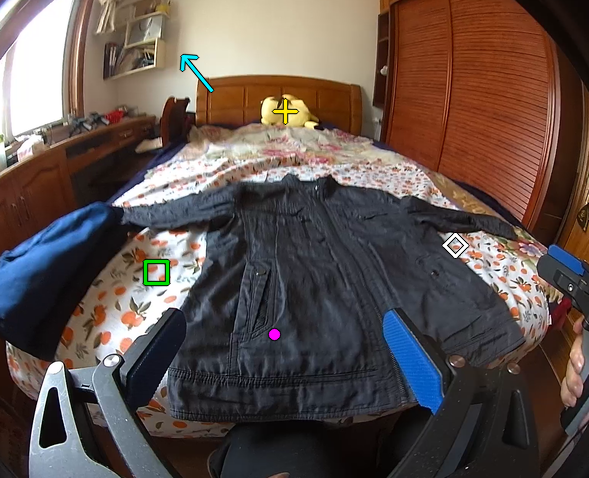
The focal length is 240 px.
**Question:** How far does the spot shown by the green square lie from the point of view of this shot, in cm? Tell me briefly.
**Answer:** Somewhere near 32 centimeters.

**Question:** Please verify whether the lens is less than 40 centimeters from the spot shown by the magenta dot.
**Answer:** Yes.

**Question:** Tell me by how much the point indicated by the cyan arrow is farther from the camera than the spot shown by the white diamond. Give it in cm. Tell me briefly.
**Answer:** I'd say 91 centimeters.

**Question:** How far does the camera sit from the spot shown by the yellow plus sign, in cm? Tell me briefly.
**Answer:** I'd estimate 151 centimeters.

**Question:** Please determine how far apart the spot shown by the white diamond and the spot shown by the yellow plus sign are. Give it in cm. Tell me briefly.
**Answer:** About 147 centimeters, straight-line.

